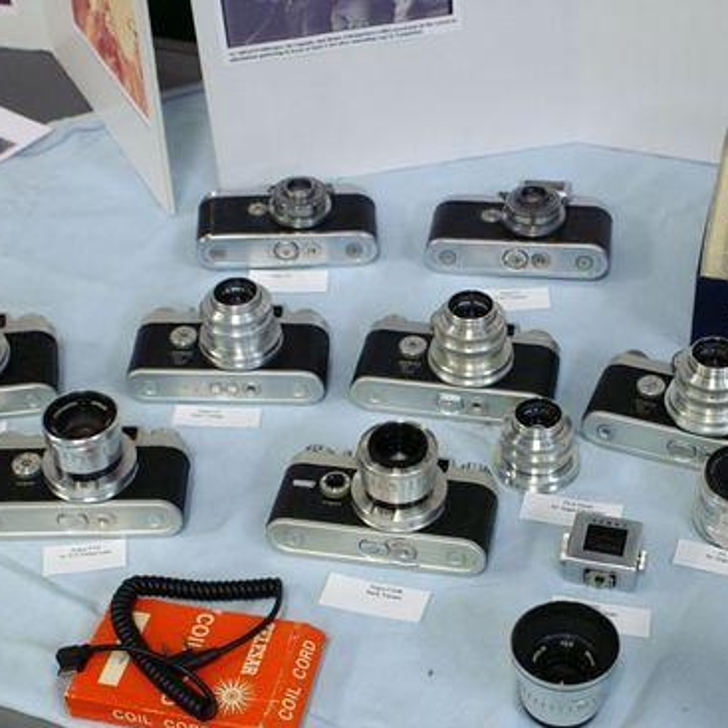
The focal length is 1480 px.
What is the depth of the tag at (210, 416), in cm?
97.3
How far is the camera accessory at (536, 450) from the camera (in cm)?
91.8
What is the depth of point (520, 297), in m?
1.054
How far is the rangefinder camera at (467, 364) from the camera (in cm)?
97.4
